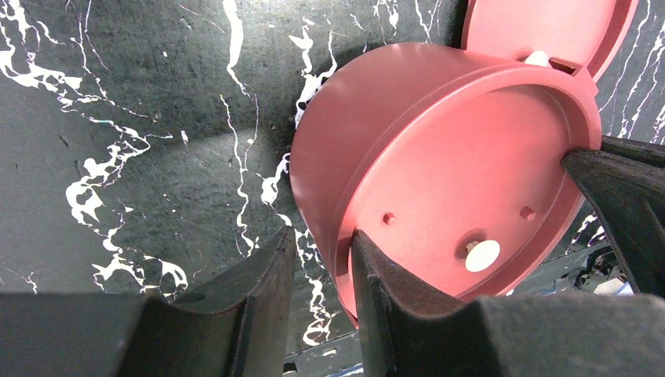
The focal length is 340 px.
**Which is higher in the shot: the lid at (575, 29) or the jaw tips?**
the lid at (575, 29)

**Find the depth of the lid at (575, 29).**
0.245 metres

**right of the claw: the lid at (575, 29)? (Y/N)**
Y

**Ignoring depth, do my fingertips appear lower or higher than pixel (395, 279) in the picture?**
higher

